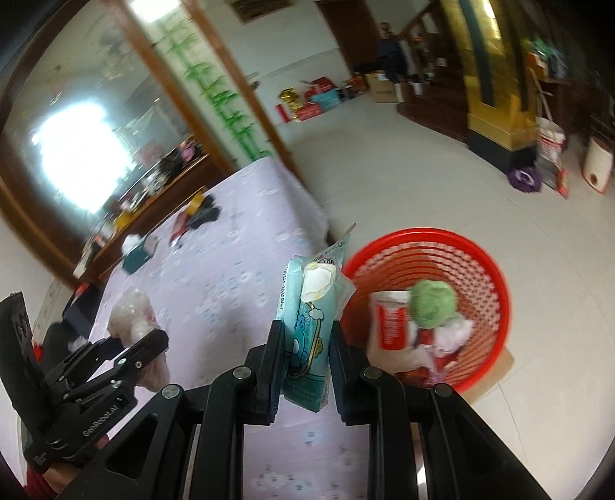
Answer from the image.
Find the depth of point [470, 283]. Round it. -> Somewhere near 25 centimetres.
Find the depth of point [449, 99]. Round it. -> Somewhere near 163 centimetres.
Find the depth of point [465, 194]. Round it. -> Somewhere near 122 centimetres.
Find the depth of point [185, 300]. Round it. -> Somewhere near 45 centimetres.
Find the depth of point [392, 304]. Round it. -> Somewhere near 28 centimetres.
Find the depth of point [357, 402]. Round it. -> Somewhere near 7 centimetres.
